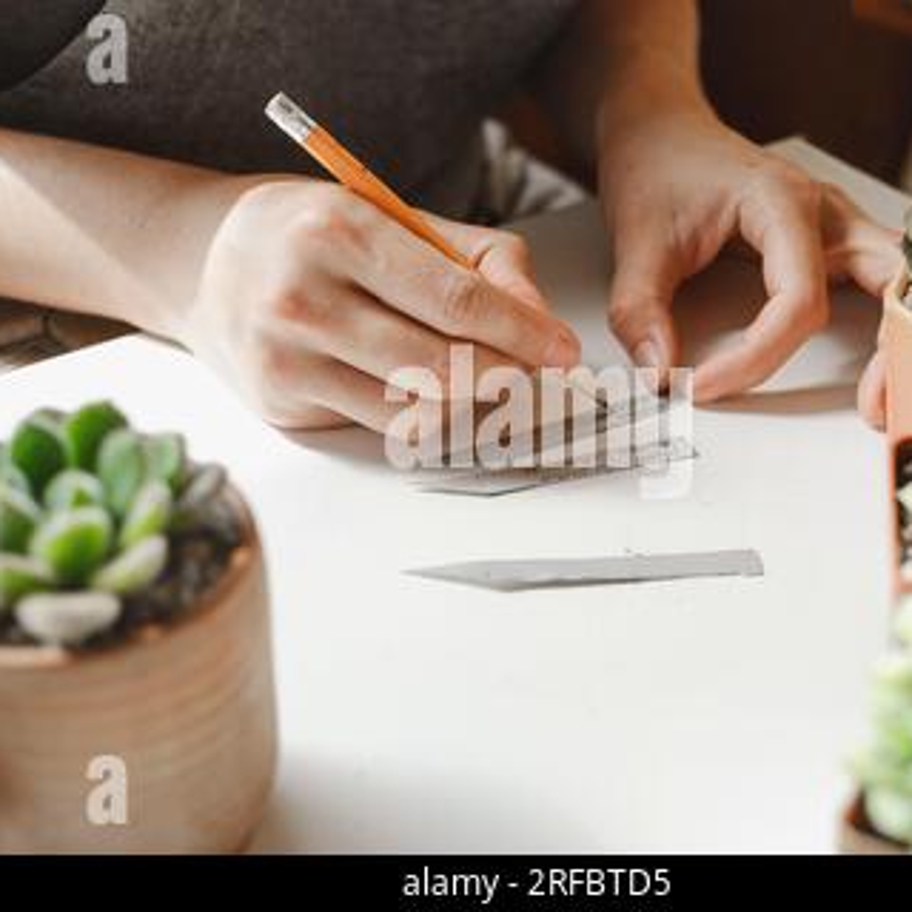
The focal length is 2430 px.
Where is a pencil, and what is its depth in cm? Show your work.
Pixel: (371, 189)
Endpoints: (272, 101), (605, 403)
Size in the image = √((605 - 272)² + (403 - 101)²) = 450 px
Real size ≈ 13.4 cm
Depth = focal length · real size / size in the image = 2430 · 13.4 / 450 = 72.4 cm
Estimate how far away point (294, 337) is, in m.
0.725
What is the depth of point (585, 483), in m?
0.740
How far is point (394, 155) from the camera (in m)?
0.929
